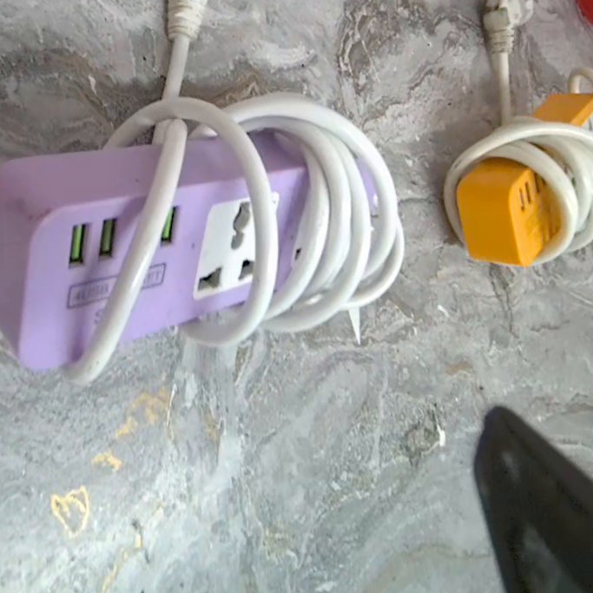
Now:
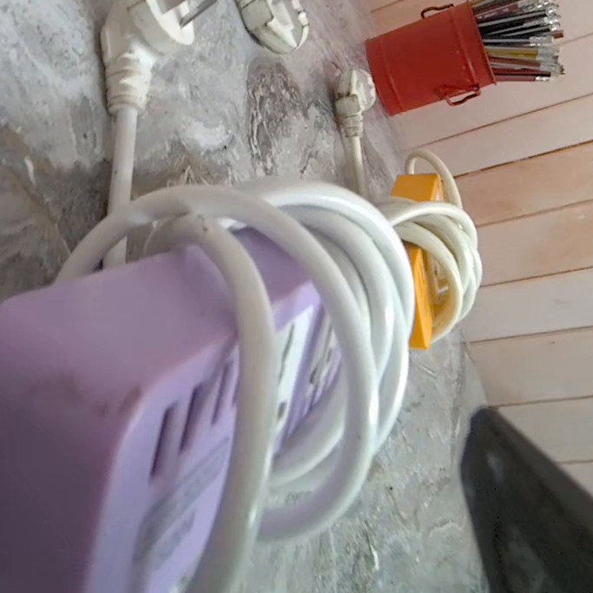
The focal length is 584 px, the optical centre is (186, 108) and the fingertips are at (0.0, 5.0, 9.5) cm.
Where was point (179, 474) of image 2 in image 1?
[104, 269]
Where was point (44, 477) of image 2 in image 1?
[7, 253]
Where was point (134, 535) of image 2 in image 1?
[64, 294]
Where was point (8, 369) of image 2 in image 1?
[1, 194]
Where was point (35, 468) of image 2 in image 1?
[4, 248]
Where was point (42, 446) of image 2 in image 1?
[8, 235]
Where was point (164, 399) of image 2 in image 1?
[72, 219]
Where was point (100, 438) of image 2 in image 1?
[27, 231]
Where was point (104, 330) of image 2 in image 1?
[57, 179]
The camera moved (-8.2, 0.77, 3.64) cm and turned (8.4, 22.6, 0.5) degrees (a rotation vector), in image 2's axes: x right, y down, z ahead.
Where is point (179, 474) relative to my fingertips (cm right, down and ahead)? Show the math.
In image 1: (104, 269)
Lens distortion: small
Without the rotation = (104, 269) rotated by (-8.4, -22.6, -0.5) degrees = (-171, 403)
Shift in x = -171 - 179 = -350 px
Pixels from centre = -171 - 186 = -357 px
Depth = (focal length · move right - pixels from centre · move ahead) / shift = (584 · (-8.2) - (-357) · 3.64) / (-350) = (-4788.8 - (-1299.48)) / (-350) = -3489.32 / (-350) = 10.0 cm
Right of the camera ≈ -0.1 cm
Down from the camera ≈ 5.8 cm
From the fingertips = (right, down, depth) - fingertips = (-0.1, 5.8, 10.0) - (0.0, 5.0, 9.5) = (-0.1, 0.8, 0.5) cm
Between the fingers? yes
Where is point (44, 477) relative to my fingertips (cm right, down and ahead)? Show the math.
In image 1: (7, 253)
Lens distortion: small
Without the rotation = (7, 253) rotated by (-8.4, -22.6, -0.5) degrees = (-318, 403)
Shift in x = -318 - 44 = -362 px
Pixels from centre = -318 - 186 = -504 px
Depth = (focal length · move right - pixels from centre · move ahead) / shift = (584 · (-8.2) - (-504) · 3.64) / (-362) = (-4788.8 - (-1834.56)) / (-362) = -2954.24 / (-362) = 8.2 cm
Right of the camera ≈ -2.0 cm
Down from the camera ≈ 4.8 cm
From the fingertips = (right, down, depth) - fingertips = (-2.0, 4.8, 8.2) - (0.0, 5.0, 9.5) = (-2.0, -0.2, -1.3) cm
Between the fingers? yes
